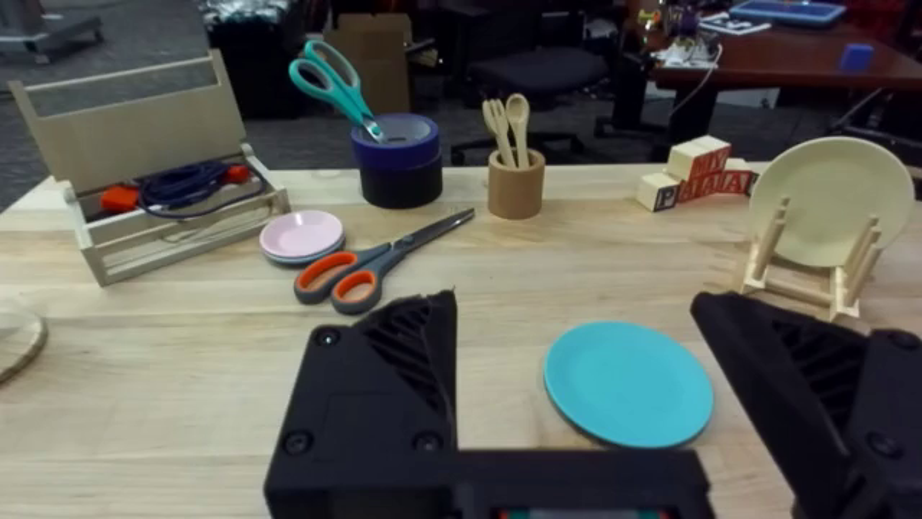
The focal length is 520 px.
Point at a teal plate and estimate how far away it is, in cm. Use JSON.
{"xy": [628, 382], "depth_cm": 37.4}
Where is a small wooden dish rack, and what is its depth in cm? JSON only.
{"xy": [843, 289], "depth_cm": 43.7}
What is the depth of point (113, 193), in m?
0.558
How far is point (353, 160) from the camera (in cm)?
263.9
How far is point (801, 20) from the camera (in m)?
1.633
